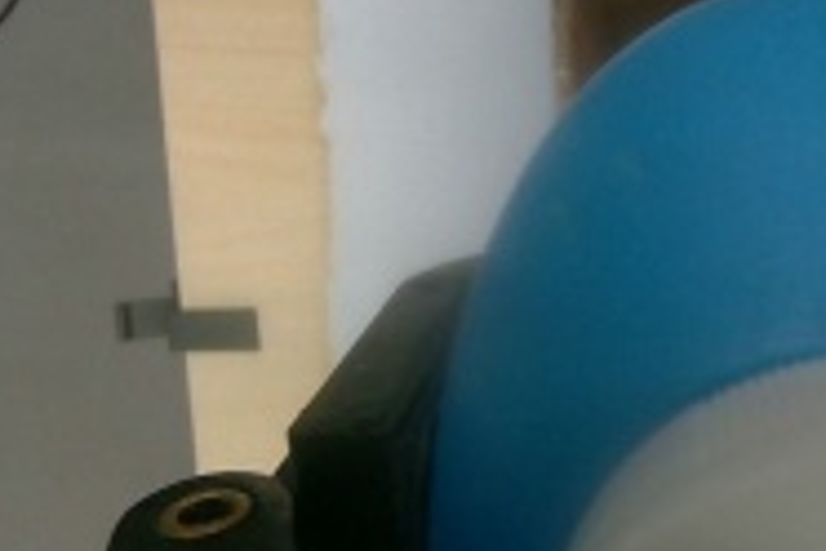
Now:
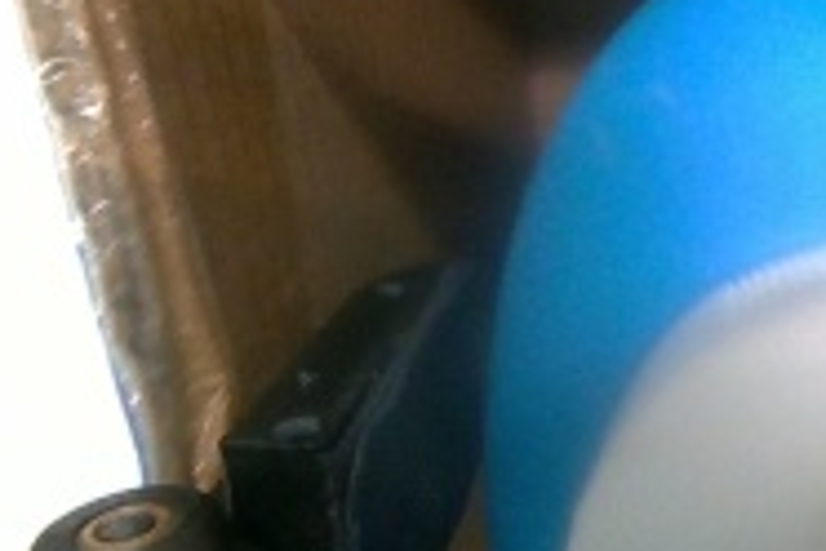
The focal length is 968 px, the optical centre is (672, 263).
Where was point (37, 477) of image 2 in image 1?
[303, 327]
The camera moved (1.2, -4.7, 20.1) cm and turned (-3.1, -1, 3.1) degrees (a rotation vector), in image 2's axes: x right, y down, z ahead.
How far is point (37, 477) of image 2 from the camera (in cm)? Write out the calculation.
In image 1: (303, 327)
Lens distortion: small
Corrected for the turn = (303, 327) rotated by (3.1, 1, -3.1) degrees = (326, 294)
Disparity in x = 326 − 37 = 289 px
Pixels from centre = 326 − 672 = -346 px
Depth = (focal length × move right − pixels from centre × move ahead) / disparity = (968 × 1.2 − (-346) × 20.1) / 289 = (1161.6 − (-6954.6)) / 289 = 8116.2 / 289 = 28.1 cm
